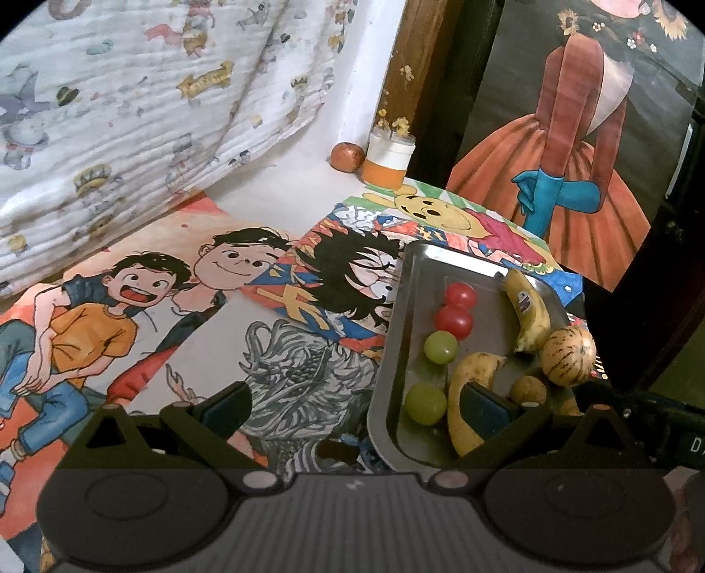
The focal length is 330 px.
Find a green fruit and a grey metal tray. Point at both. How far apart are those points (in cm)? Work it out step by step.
Green fruit: at (424, 403), depth ≈ 19.4 cm
Grey metal tray: at (410, 446), depth ≈ 18.4 cm
Gap across the image ≈ 2.7 cm
Depth gap = 19.4 - 18.4 = 1.0 cm
Distance = √(gap across the image² + depth gap²) = √(2.7² + 1.0²) = 2.9 cm
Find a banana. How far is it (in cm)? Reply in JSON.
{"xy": [527, 303], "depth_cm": 30.2}
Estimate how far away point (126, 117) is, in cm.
17.8
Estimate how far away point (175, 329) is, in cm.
20.9
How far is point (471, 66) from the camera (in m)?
0.622
